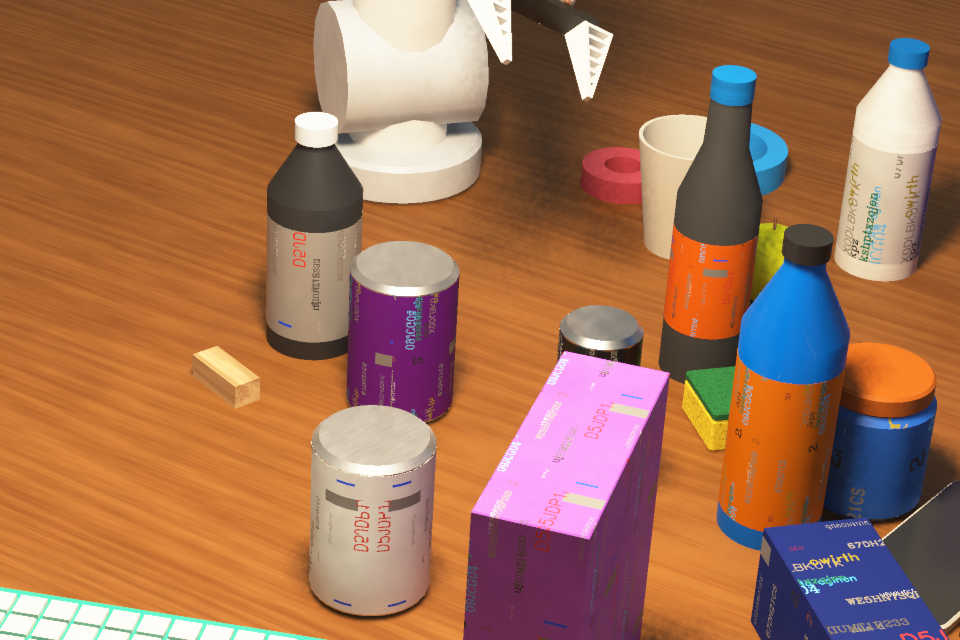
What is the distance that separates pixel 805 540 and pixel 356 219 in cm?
42.5

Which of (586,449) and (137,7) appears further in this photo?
(137,7)

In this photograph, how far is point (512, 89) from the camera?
80.00 inches

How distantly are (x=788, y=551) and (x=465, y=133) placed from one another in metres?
0.66

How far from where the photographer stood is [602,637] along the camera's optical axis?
1.18m

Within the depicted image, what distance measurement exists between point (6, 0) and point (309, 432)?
32.07 inches

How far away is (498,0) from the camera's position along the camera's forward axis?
58.60 inches

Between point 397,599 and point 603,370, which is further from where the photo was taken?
point 397,599

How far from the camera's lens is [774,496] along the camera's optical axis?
1405 mm

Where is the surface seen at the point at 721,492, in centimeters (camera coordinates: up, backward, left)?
(-11.1, -143.8, -15.6)

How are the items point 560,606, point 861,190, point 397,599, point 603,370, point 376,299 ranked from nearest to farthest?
1. point 560,606
2. point 603,370
3. point 397,599
4. point 376,299
5. point 861,190

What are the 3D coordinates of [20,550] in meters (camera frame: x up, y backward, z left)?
(-0.143, -1.385, 0.286)

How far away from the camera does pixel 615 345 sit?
1.38 m

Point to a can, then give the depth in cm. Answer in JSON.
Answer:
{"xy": [371, 510], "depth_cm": 130.1}

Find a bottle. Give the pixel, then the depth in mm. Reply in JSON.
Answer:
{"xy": [714, 236], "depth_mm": 1537}

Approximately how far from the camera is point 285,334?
159.6 centimetres

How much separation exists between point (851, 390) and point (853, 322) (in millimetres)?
279

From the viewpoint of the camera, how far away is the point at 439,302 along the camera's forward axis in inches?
58.53

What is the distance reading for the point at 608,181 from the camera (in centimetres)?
183.6
